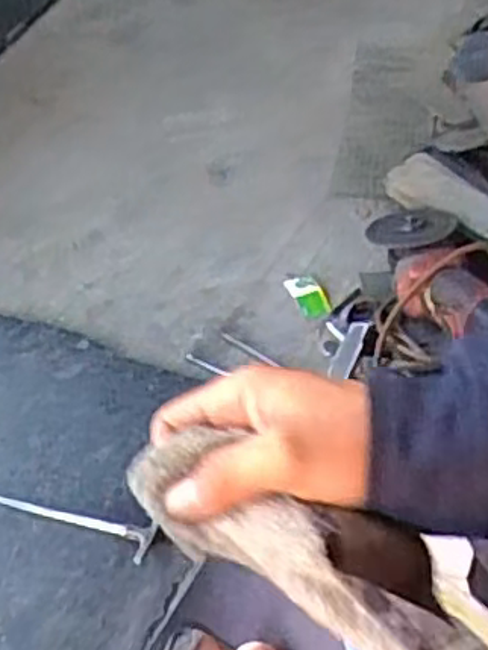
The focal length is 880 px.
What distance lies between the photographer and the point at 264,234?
1.077 meters

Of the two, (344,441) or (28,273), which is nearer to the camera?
(344,441)

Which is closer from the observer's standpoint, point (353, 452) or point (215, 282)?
point (353, 452)

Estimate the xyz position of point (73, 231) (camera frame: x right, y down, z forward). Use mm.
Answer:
(-211, -115, 1098)

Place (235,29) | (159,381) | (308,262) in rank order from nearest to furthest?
1. (159,381)
2. (308,262)
3. (235,29)

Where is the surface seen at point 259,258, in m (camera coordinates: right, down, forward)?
(0.019, -0.078, 1.054)

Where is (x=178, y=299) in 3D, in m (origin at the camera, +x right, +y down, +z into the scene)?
(-0.075, -0.028, 1.009)

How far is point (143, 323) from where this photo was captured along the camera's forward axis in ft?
3.266

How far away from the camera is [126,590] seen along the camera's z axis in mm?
779

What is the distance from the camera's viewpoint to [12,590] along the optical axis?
78.1 cm

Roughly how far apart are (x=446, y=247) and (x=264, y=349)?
0.221m

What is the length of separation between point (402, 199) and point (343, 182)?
0.365 feet

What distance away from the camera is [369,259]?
102.3 cm

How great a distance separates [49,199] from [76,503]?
0.459 m

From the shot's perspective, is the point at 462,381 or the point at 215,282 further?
the point at 215,282

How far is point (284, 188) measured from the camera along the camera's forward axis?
1.112m

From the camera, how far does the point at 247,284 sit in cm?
103.1

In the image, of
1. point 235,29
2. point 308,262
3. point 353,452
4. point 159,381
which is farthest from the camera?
point 235,29

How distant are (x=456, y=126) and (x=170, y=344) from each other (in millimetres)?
461

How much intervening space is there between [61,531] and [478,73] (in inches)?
29.42

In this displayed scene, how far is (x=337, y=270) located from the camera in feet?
3.343

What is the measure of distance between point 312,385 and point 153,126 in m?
0.925

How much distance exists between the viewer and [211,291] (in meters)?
1.025
